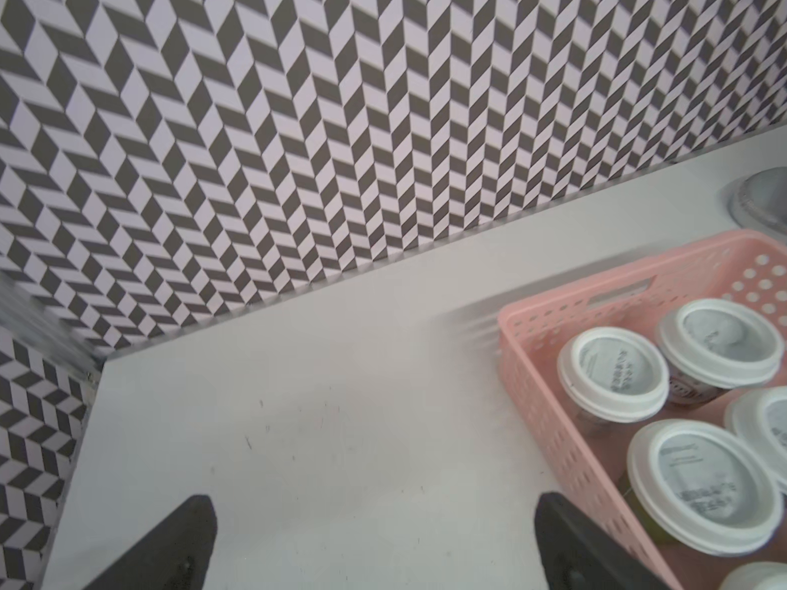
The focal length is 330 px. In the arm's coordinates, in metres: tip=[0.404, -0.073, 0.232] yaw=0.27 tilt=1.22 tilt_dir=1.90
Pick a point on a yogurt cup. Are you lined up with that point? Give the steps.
Yogurt cup: pixel (721, 345)
Going straight down, the gripper lands at: (408, 589)
Offset right in the picture ~ 0.264 m
Offset up in the picture ~ 0.132 m
Picture right, in the arm's axes = (cos(yaw), sin(yaw)) = (cos(0.27), sin(0.27)) = (0.964, 0.267)
Picture up, in the arm's axes = (-sin(yaw), cos(yaw)) = (-0.267, 0.964)
Move = offset right * picture right + offset up * picture up = 0.264 * (0.964, 0.267) + 0.132 * (-0.267, 0.964) = (0.219, 0.198) m
Goal = tip + move = (0.404, -0.073) + (0.219, 0.198) = (0.623, 0.125) m
Length of the move = sqrt(0.219**2 + 0.198**2) = 0.295 m
Lined up (within 0.02 m)? 0.295 >= 0.02, so no
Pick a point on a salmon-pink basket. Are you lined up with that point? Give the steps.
Salmon-pink basket: pixel (737, 266)
Going straight down, the gripper lands at: (408, 589)
Offset right in the picture ~ 0.338 m
Offset up in the picture ~ 0.217 m
Picture right, in the arm's axes = (cos(yaw), sin(yaw)) = (cos(0.27), sin(0.27)) = (0.964, 0.267)
Picture up, in the arm's axes = (-sin(yaw), cos(yaw)) = (-0.267, 0.964)
Move = offset right * picture right + offset up * picture up = 0.338 * (0.964, 0.267) + 0.217 * (-0.267, 0.964) = (0.268, 0.299) m
Goal = tip + move = (0.404, -0.073) + (0.268, 0.299) = (0.672, 0.226) m
Length of the move = sqrt(0.268**2 + 0.299**2) = 0.402 m
Lined up (within 0.02 m)? 0.402 >= 0.02, so no
